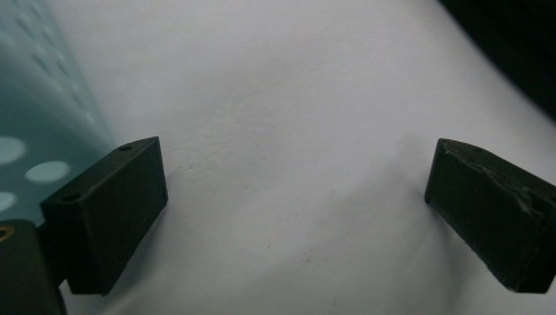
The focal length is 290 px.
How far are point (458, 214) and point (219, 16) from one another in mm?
127

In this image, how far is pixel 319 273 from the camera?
8.9cm

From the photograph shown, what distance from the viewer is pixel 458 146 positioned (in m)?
0.08

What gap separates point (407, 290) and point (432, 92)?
79 mm

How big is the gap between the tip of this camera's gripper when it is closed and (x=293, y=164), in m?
0.008

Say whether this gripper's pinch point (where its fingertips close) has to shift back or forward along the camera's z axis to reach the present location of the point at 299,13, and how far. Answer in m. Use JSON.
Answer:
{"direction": "forward", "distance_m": 0.028}

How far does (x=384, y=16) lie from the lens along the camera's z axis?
13.6 cm

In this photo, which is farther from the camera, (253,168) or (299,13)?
(299,13)

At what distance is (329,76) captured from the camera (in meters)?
0.12

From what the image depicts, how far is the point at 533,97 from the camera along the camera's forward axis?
4.64 inches

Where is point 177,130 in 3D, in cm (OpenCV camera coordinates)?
(-3.9, -1.1, 11.0)

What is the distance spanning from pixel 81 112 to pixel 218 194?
0.05 m

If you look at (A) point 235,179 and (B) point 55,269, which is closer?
(B) point 55,269

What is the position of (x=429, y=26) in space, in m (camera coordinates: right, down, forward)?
(0.072, -0.062, 0.134)

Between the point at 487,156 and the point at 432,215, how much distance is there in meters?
0.03

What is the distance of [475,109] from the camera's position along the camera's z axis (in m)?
0.12

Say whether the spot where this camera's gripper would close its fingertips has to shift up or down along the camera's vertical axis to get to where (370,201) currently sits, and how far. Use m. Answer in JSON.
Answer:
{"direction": "down", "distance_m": 0.020}

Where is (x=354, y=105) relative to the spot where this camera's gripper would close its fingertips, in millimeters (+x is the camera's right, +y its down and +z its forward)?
(26, -16, 7)

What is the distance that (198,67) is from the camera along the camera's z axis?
0.402 feet

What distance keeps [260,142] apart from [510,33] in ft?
0.43

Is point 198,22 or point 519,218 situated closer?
point 519,218

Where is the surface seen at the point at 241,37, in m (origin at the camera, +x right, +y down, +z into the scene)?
(-0.017, -0.055, 0.130)

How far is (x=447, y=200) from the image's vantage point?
7.9cm

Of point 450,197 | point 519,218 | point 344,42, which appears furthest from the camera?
point 344,42

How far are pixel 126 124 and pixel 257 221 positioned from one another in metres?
0.07

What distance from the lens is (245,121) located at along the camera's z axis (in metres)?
0.11

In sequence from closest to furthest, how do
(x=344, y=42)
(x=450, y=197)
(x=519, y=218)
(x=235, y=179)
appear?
1. (x=519, y=218)
2. (x=450, y=197)
3. (x=235, y=179)
4. (x=344, y=42)
